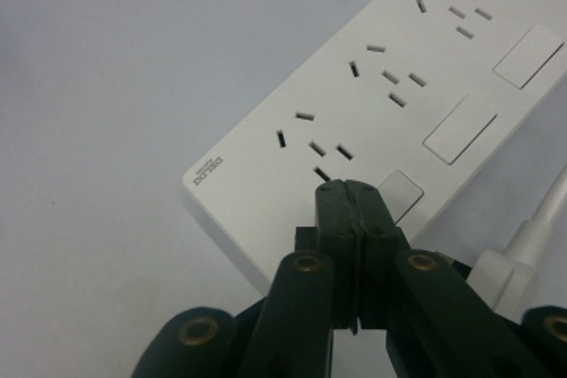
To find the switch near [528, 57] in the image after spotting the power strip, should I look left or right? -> right
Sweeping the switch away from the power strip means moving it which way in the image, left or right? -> right
